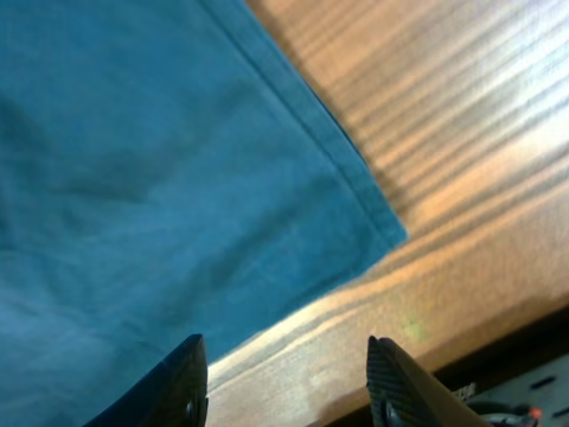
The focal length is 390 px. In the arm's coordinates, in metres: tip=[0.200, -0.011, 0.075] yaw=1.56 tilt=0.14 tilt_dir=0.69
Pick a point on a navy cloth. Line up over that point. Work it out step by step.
Navy cloth: at (153, 206)
Where the gripper would land: (279, 187)
Error right in the picture ≈ -0.057 m
Error up in the picture ≈ -0.009 m
Picture right, in the arm's axes = (cos(yaw), sin(yaw)) = (cos(1.56), sin(1.56)) = (0.011, 1.000)
Picture up, in the arm's axes = (-sin(yaw), cos(yaw)) = (-1.000, 0.011)
Move = error right × picture right + error up × picture up = -0.057 × (0.011, 1.000) + (-0.009) × (-1.000, 0.011) = (0.008, -0.057) m
Target = tip + move = (0.200, -0.011) + (0.008, -0.057) = (0.208, -0.068) m
Distance to move = √(0.008² + (-0.057)²) = 0.058 m
Already lined up (within 0.02 m)? 0.058 ≥ 0.02, so no
